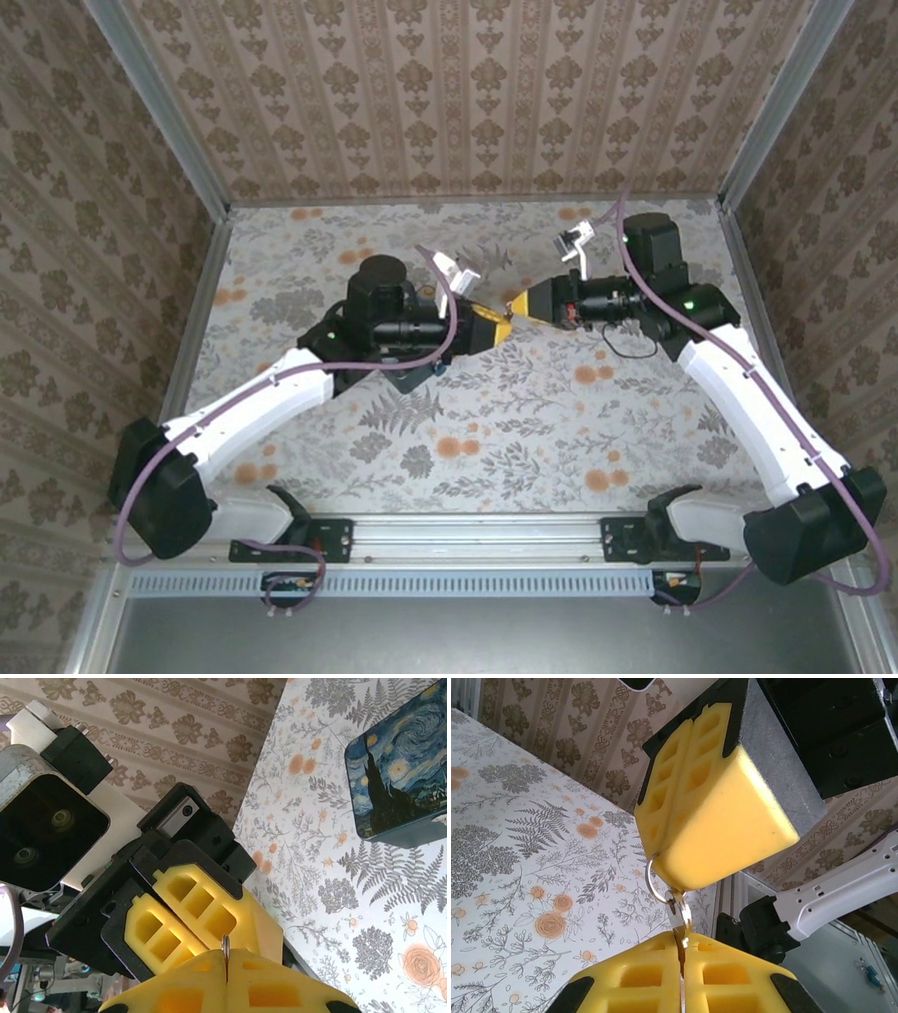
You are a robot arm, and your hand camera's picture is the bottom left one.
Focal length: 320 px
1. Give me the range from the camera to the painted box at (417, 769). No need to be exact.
31 cm
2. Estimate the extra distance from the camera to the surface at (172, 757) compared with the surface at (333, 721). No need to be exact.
20 cm
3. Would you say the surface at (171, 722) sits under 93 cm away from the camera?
Yes
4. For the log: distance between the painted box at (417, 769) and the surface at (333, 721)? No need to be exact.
26 cm
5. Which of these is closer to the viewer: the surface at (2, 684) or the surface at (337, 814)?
The surface at (337, 814)
